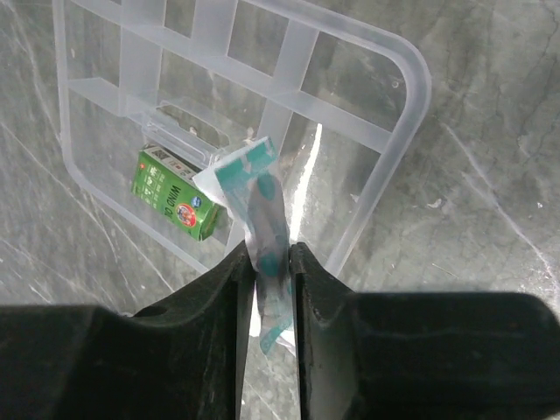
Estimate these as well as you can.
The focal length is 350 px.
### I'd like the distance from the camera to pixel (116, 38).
21.0 cm

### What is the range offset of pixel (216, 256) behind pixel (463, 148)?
10.0 cm

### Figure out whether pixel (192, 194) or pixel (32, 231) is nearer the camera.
Pixel (192, 194)

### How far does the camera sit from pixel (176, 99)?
20.4 cm

